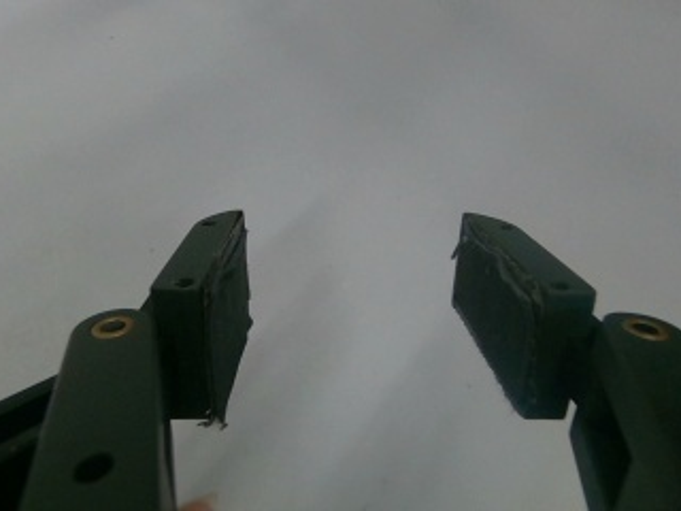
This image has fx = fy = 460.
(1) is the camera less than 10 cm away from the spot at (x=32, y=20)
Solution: No
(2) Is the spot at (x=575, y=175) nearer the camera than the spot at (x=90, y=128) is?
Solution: No
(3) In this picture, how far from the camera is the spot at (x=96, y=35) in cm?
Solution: 18.3 cm from the camera.
